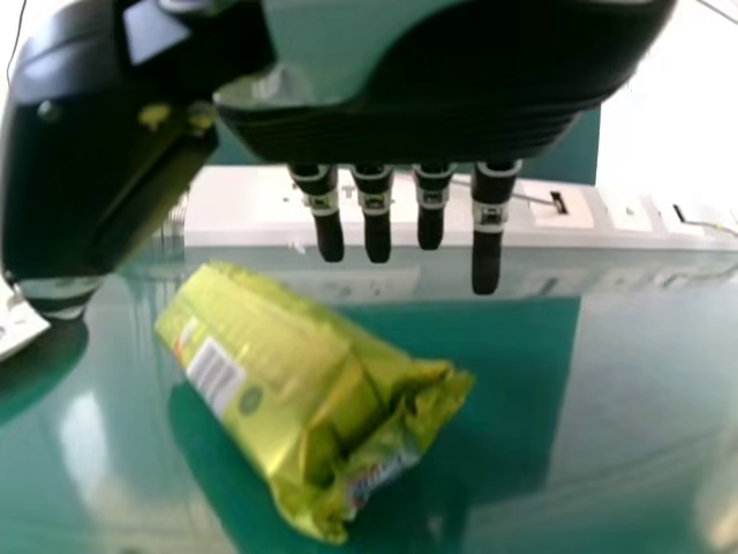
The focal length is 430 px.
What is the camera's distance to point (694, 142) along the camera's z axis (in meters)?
0.764

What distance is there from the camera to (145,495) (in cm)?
11.2

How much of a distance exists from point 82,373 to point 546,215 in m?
0.588

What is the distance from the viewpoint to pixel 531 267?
0.451 metres

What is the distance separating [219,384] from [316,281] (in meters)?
0.245

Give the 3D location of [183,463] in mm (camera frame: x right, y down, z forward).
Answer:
(-70, 62, 128)

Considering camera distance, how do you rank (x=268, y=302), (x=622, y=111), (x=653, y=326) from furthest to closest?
(x=622, y=111) > (x=653, y=326) > (x=268, y=302)

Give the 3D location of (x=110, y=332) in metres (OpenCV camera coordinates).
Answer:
(-0.168, 0.033, 0.226)

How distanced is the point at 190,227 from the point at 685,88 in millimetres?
942

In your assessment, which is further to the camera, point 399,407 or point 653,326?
point 653,326

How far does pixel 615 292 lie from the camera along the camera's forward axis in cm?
35.6

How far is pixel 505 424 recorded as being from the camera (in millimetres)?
168

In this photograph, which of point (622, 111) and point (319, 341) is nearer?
point (319, 341)

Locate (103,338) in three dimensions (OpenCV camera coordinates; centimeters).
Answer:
(-16.7, 3.6, 21.7)

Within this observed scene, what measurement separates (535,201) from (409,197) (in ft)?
0.638

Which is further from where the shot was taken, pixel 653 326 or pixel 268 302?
pixel 653 326

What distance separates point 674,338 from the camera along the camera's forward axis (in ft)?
0.823

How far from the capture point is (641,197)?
71.5 cm

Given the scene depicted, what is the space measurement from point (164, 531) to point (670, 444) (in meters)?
0.184

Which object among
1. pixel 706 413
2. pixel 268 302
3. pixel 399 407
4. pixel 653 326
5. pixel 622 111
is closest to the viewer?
pixel 399 407

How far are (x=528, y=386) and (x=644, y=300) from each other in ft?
0.667

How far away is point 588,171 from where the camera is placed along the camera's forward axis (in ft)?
2.327

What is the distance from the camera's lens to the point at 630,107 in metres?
0.707
